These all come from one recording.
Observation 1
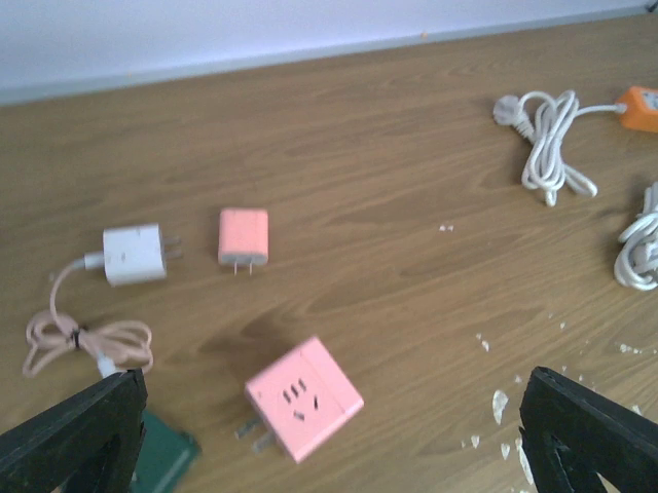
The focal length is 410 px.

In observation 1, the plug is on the left.
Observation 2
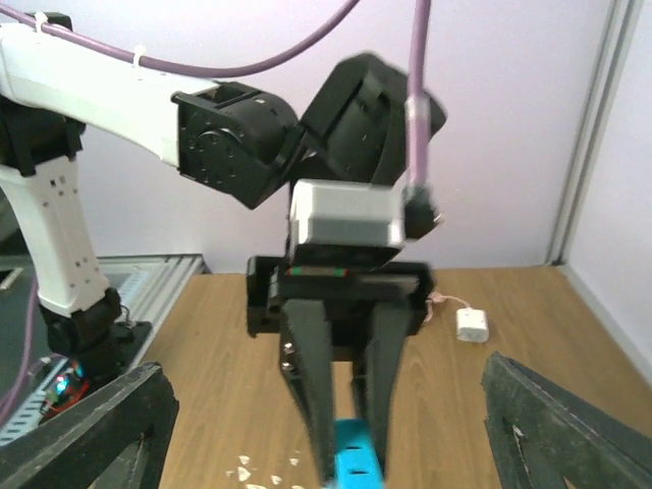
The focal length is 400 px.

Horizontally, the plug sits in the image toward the right.
